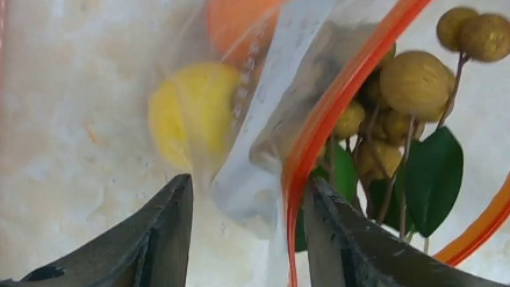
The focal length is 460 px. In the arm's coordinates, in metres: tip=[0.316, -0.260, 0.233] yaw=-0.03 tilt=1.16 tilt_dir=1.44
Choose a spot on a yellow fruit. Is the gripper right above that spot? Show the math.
Yellow fruit: at (417, 83)
Going straight down, the gripper lands at: (189, 227)
Gap right in the image ≈ 0.071 m
Gap up in the image ≈ 0.045 m
Image right, in the arm's axes = (cos(yaw), sin(yaw)) = (cos(-0.03), sin(-0.03)) = (1.000, -0.030)
Image up, in the arm's axes = (-sin(yaw), cos(yaw)) = (0.030, 1.000)
Move = gap right · image right + gap up · image up = 0.071 · (1.000, -0.030) + 0.045 · (0.030, 1.000) = (0.072, 0.043) m
Goal = tip + move = (0.316, -0.260) + (0.072, 0.043) = (0.388, -0.217) m
Length of the move = √(0.072² + 0.043²) = 0.084 m
Lined up (within 0.02 m)? 0.084 ≥ 0.02, so no
